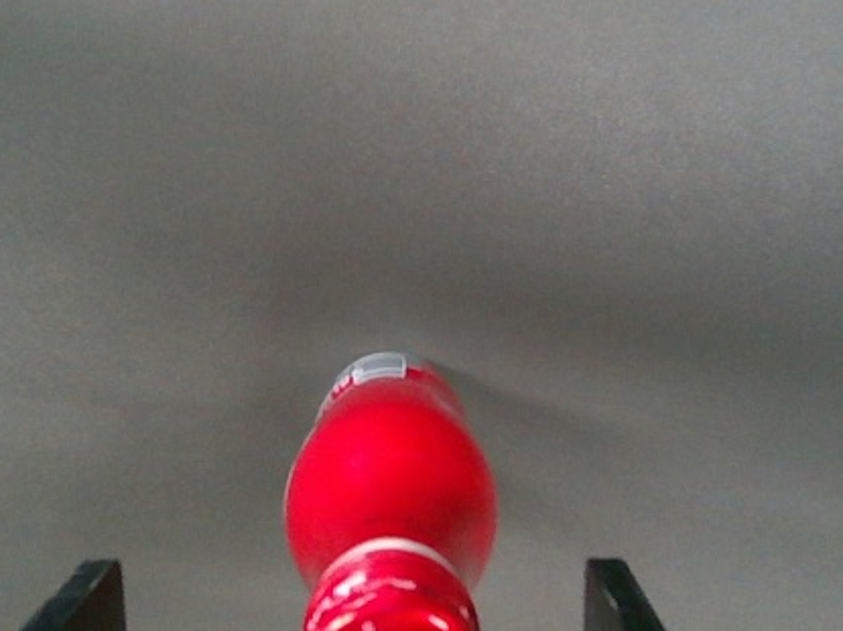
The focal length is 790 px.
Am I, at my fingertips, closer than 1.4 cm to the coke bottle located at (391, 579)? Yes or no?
No

